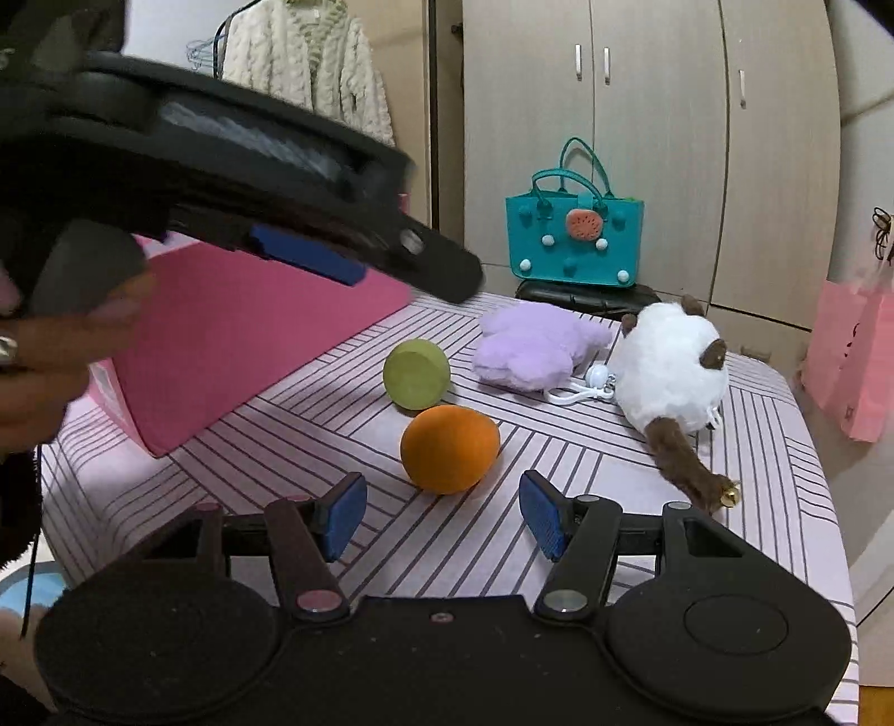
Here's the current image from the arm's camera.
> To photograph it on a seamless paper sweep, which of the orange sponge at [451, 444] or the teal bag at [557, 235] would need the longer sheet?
The teal bag
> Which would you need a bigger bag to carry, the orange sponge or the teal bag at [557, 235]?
The teal bag
